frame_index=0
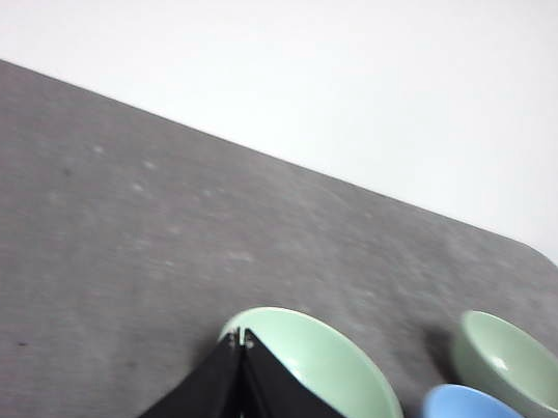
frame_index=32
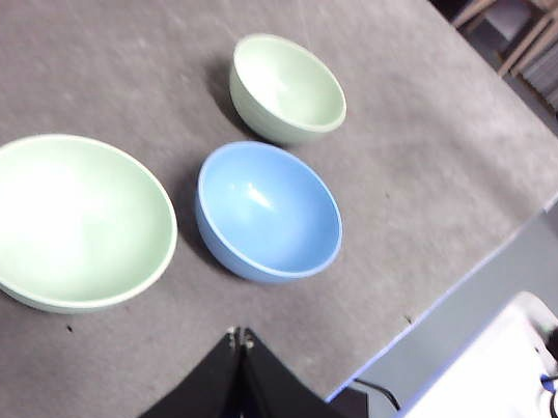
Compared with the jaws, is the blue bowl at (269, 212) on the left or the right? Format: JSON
{"estimate": "right"}
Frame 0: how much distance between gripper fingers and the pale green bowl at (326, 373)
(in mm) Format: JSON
{"estimate_mm": 263}
